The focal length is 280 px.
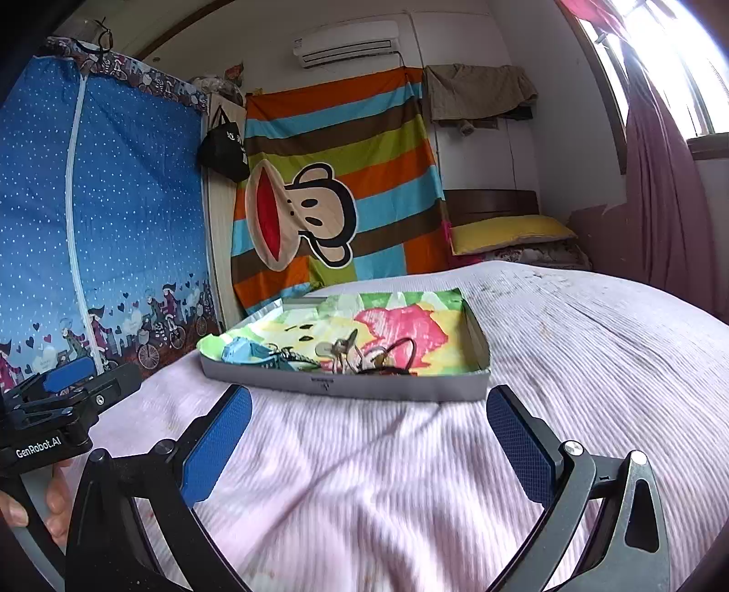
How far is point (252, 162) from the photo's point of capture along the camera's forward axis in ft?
4.797

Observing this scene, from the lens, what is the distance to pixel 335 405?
0.876 feet

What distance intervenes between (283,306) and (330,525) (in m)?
0.448

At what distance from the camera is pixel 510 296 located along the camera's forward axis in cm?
45.0

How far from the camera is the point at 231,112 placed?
4.176ft

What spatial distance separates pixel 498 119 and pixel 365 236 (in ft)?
4.253

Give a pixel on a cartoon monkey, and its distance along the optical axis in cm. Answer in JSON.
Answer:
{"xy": [314, 215], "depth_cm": 157.0}

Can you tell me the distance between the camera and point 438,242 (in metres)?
1.448

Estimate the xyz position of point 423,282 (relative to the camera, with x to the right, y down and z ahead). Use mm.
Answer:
(123, -53, 595)

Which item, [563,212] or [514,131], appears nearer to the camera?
[563,212]

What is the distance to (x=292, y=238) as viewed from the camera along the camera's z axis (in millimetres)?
1459

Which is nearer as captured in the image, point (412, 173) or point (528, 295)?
point (528, 295)

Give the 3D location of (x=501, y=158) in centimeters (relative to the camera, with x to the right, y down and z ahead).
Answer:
(91.1, -100.4, 153.5)

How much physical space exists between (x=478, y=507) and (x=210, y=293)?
55.34 inches

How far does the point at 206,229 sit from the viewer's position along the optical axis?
4.002 feet

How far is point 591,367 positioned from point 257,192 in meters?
1.712

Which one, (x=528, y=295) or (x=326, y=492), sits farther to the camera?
(x=528, y=295)

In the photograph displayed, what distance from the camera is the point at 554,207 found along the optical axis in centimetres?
138.5
